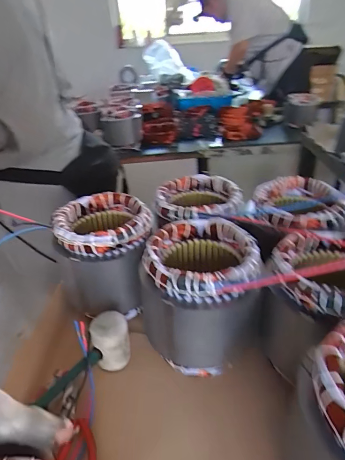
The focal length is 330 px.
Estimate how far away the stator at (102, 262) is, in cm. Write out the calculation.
Edges: (97, 193), (97, 314)
Actual span ≈ 19.2 cm
Span in the image = 314 - 193 = 121 px
Distance = focal length · actual span / span in the image = 330 · 19.2 / 121 = 52.4 cm
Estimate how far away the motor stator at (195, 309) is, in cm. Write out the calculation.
Edges: (199, 219), (199, 376)
Actual span ≈ 21.2 cm
Span in the image = 376 - 219 = 157 px
Distance = focal length · actual span / span in the image = 330 · 21.2 / 157 = 44.6 cm
